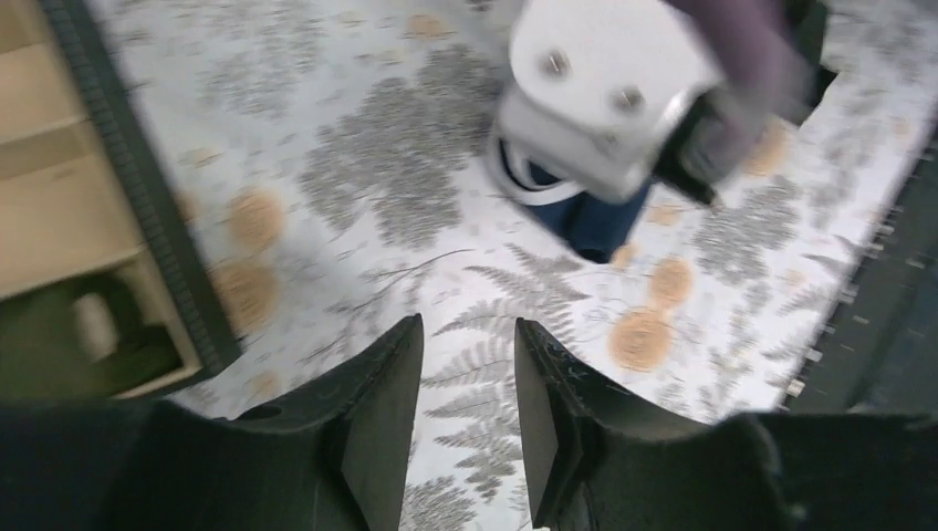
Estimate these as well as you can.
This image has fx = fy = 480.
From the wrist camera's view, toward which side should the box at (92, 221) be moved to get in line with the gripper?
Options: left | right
right
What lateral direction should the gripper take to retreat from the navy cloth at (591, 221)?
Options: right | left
left
